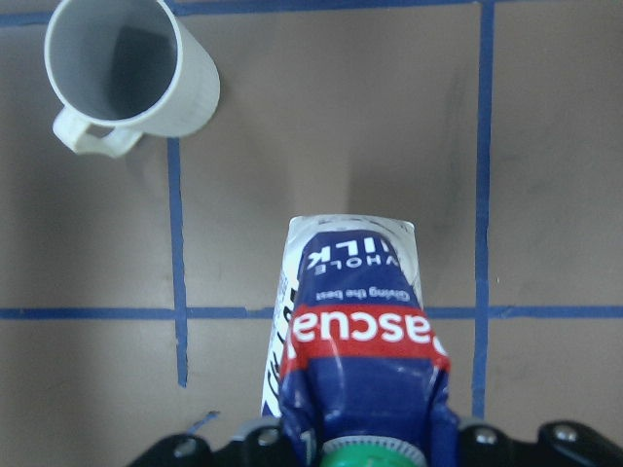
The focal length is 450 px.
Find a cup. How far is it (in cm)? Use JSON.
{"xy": [128, 72], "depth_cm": 34.2}
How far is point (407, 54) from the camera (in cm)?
34.2
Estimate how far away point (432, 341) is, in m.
0.145
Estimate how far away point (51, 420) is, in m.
0.395
